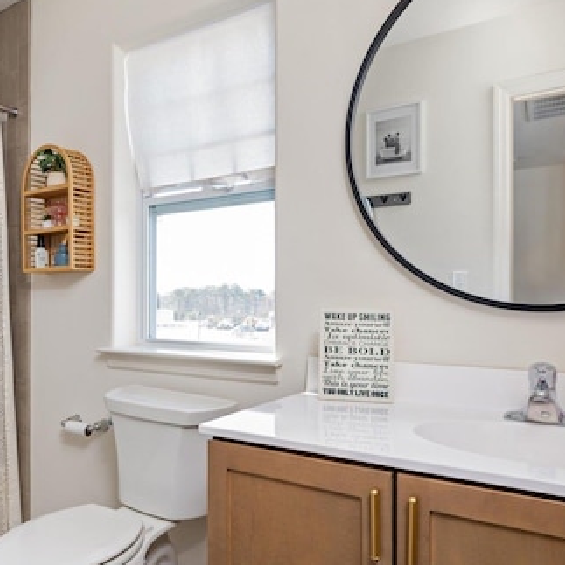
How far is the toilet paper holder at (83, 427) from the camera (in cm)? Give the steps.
Endpoints: (60, 424), (111, 428)
Real size ≈ 19.5 cm
Size in the image = sqrt((111 - 60)^2 + (428 - 424)^2) = 51 px
Focal length ≈ 490 px
Distance = focal length * real size / size in the image = 490 * 19.5 / 51 = 187.4 cm
